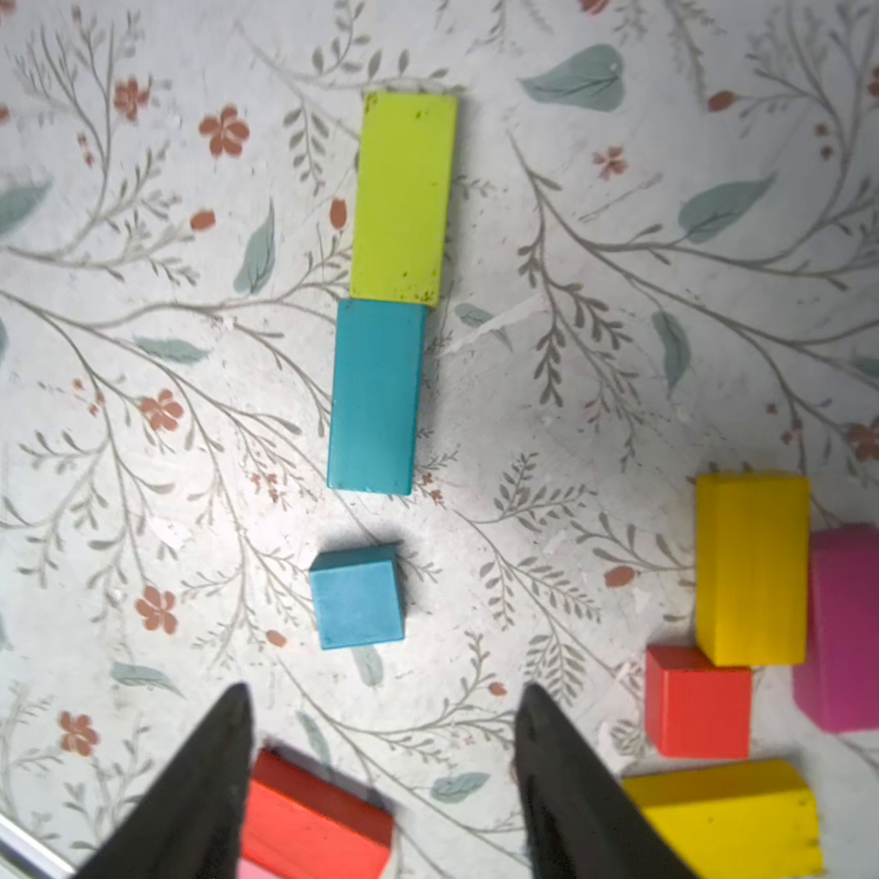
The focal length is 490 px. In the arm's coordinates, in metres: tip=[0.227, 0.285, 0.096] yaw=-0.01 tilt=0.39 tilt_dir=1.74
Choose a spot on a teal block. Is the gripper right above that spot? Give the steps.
Teal block: pixel (378, 327)
Going straight down, the gripper lands at: (408, 556)
Offset right in the image ≈ -0.011 m
Offset up in the image ≈ 0.076 m
Image right, in the arm's axes = (cos(yaw), sin(yaw)) = (cos(-0.01), sin(-0.01)) = (1.000, -0.010)
Image up, in the arm's axes = (-sin(yaw), cos(yaw)) = (0.010, 1.000)
Move = offset right × image right + offset up × image up = -0.011 × (1.000, -0.010) + 0.076 × (0.010, 1.000) = (-0.010, 0.076) m
Goal = tip + move = (0.227, 0.285) + (-0.010, 0.076) = (0.217, 0.361) m
Distance to move = √((-0.010)² + 0.076²) = 0.077 m
Lined up (within 0.02 m)? 0.077 ≥ 0.02, so no
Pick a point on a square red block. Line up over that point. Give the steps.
Square red block: pixel (696, 694)
Going straight down, the gripper lands at: (408, 556)
Offset right in the image ≈ 0.098 m
Offset up in the image ≈ -0.037 m
Image right, in the arm's axes = (cos(yaw), sin(yaw)) = (cos(-0.01), sin(-0.01)) = (1.000, -0.010)
Image up, in the arm's axes = (-sin(yaw), cos(yaw)) = (0.010, 1.000)
Move = offset right × image right + offset up × image up = 0.098 × (1.000, -0.010) + (-0.037) × (0.010, 1.000) = (0.098, -0.038) m
Goal = tip + move = (0.227, 0.285) + (0.098, -0.038) = (0.325, 0.247) m
Distance to move = √(0.098² + (-0.038)²) = 0.105 m
Lined up to begin with (within 0.02 m)? 0.105 ≥ 0.02, so no
